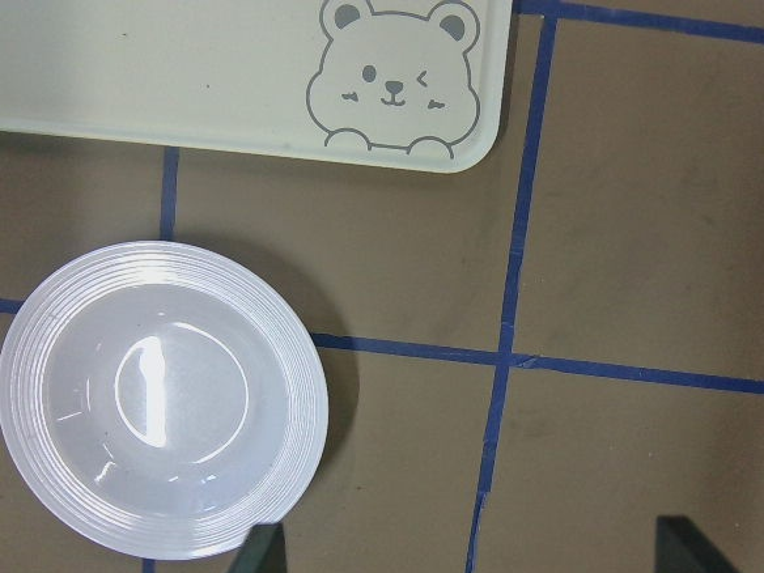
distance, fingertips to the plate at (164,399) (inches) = 13.3
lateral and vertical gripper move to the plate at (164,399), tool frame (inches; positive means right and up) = (-7.7, -1.3)
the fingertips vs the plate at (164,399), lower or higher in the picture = lower
